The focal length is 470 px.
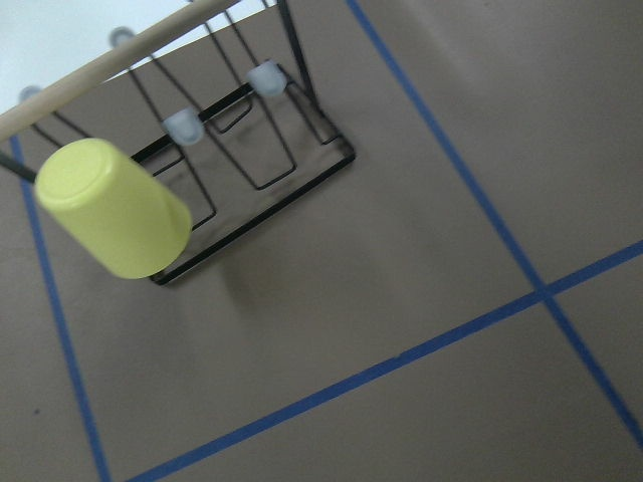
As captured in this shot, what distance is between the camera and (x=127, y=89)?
0.516 metres

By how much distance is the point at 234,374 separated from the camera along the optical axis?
0.409m

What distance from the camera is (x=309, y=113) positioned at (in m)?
0.467

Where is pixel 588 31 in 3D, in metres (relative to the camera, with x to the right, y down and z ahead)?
(0.257, -0.204, 0.447)

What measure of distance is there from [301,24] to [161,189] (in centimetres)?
28.4

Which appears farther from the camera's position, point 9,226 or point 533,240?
point 9,226

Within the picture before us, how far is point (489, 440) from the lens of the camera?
0.364 m

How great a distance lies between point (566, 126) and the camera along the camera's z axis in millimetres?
424

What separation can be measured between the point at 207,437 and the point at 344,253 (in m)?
0.197

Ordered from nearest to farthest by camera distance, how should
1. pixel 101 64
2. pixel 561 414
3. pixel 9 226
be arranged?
pixel 101 64 → pixel 561 414 → pixel 9 226

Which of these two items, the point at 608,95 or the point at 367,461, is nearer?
the point at 367,461

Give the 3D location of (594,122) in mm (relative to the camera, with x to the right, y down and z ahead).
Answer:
(247, -110, 421)

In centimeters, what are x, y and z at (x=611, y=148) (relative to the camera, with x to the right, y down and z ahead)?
(25.7, -8.4, 41.2)

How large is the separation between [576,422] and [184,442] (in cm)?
31.8

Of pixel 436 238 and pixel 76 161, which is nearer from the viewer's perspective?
pixel 76 161

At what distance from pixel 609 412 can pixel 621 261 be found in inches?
4.78

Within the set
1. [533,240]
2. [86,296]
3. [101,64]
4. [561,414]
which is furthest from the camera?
[86,296]

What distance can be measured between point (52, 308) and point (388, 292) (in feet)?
1.062

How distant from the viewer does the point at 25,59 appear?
0.692 metres

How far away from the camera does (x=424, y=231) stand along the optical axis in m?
0.417

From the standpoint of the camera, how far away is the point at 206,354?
41.7 cm

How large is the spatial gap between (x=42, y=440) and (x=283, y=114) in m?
0.379

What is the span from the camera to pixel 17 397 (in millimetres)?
434
